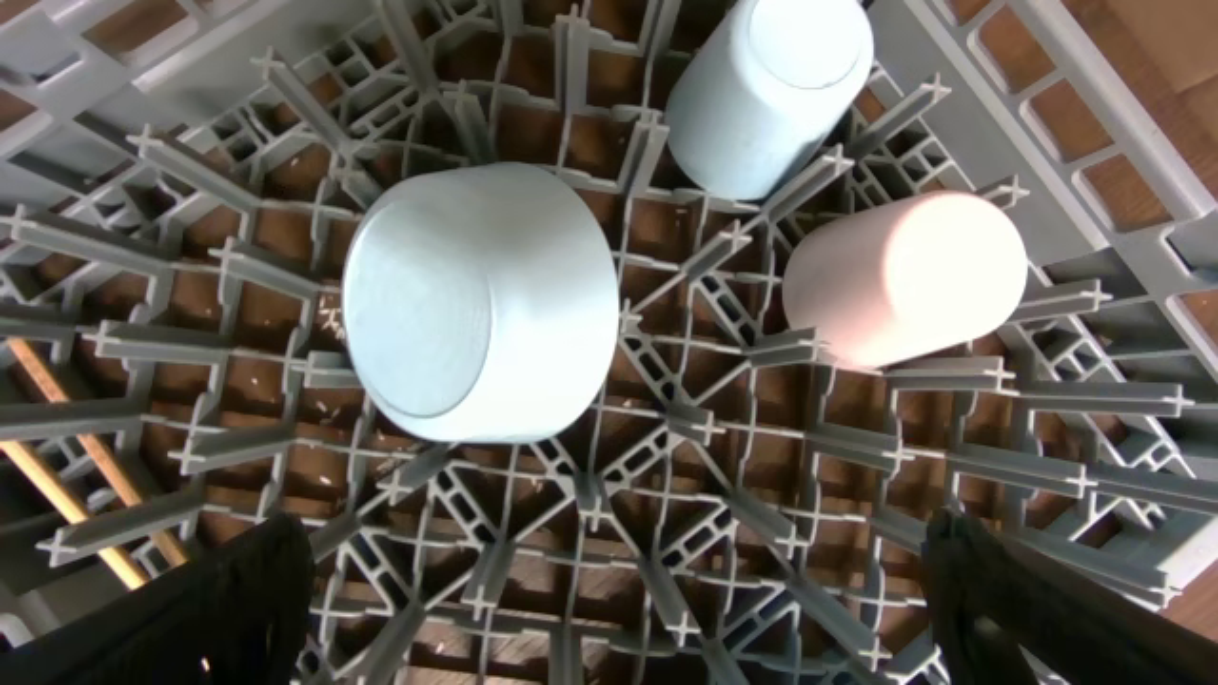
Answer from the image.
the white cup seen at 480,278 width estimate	4 in.
